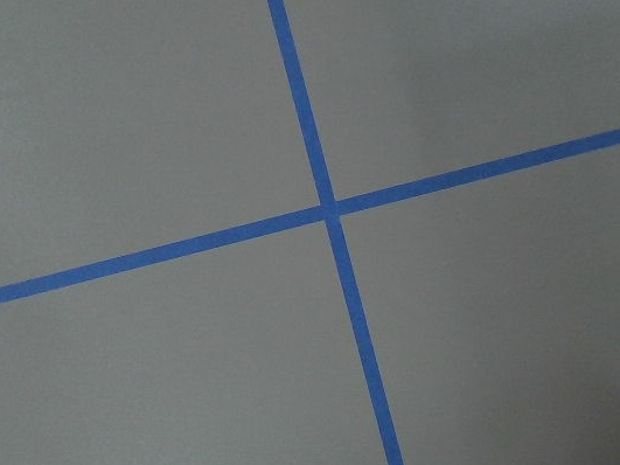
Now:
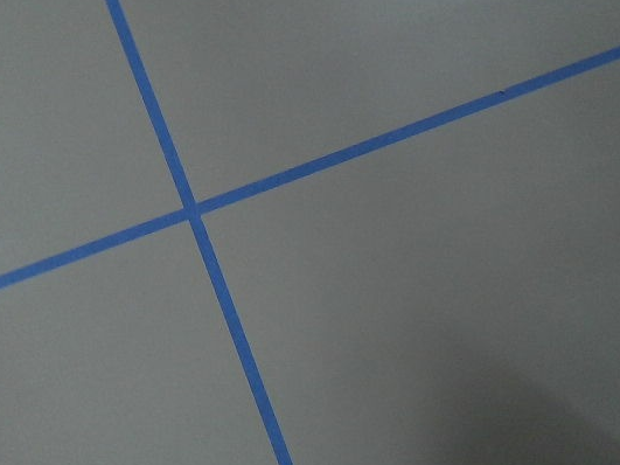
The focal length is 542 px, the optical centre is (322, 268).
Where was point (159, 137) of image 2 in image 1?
[301, 122]
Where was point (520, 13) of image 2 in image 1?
out of view
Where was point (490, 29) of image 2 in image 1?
out of view
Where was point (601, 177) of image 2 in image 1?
out of view
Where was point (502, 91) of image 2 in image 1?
out of view
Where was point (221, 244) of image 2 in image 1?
[359, 252]
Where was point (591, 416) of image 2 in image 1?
out of view
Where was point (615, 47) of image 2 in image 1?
out of view
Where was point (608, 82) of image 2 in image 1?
out of view
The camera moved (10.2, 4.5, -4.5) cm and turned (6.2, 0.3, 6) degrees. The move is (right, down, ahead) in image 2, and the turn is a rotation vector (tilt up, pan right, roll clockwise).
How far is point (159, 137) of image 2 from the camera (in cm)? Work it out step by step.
Match in image 1: (301, 122)
Lens distortion: small
With the camera's turn undone = (301, 122) rotated by (-6.2, -0.3, -6) degrees = (287, 186)
Parallax in x = 287 - 159 = 128 px
Pixels from centre = 287 - 322 = -35 px
Depth = (focal length · move right - pixels from centre · move ahead) / parallax = (542 · 10.2 - (-35) · (-4.5)) / 128 = (5528.4 - 157.5) / 128 = 5370.9 / 128 = 42.0 cm
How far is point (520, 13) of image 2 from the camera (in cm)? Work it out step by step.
Match in image 1: out of view, so can't triangulate
Estimated depth ≈ 44.2 cm
